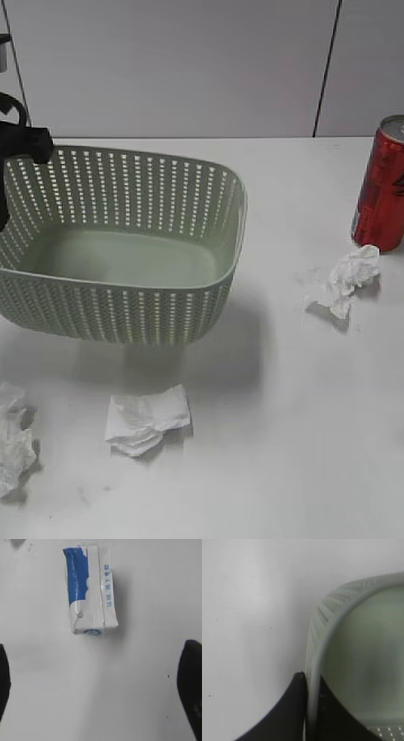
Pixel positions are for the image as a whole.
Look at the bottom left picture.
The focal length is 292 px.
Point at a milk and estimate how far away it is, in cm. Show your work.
Position in the image: (90, 590)
Edge pixels: (67, 592), (113, 587)
Apparent size = sqrt((113 - 67)^2 + (592 - 587)^2) = 46 px
Physical size ≈ 3.4 cm
Distance = focal length * physical size / apparent size = 292 * 3.4 / 46 = 21.6 cm
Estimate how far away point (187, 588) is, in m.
0.316
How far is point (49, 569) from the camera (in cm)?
31.3
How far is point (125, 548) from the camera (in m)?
0.317
